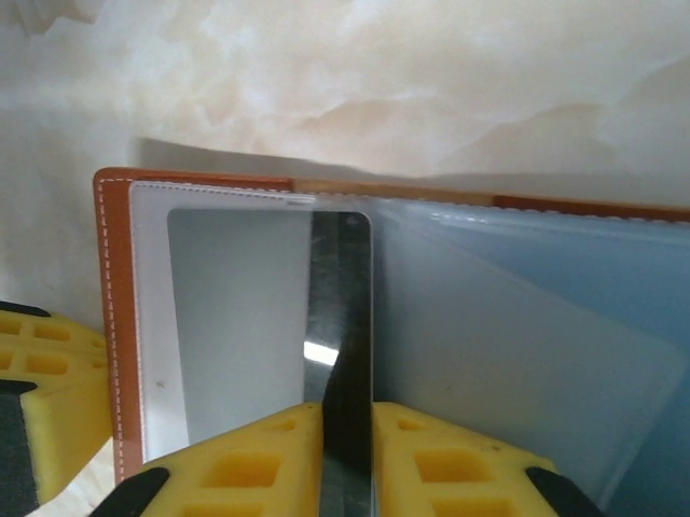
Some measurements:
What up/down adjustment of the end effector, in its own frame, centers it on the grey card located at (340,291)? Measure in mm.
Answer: up by 29
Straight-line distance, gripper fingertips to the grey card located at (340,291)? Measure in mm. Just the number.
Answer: 30
